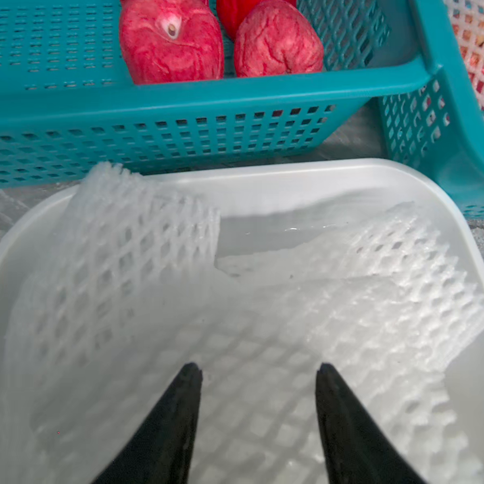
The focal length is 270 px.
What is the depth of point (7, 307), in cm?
12.5
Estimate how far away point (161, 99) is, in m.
0.11
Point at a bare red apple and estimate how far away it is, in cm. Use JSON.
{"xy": [170, 36], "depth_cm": 17.8}
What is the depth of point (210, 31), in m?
0.18
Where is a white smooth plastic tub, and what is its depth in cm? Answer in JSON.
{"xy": [264, 199], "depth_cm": 17.2}
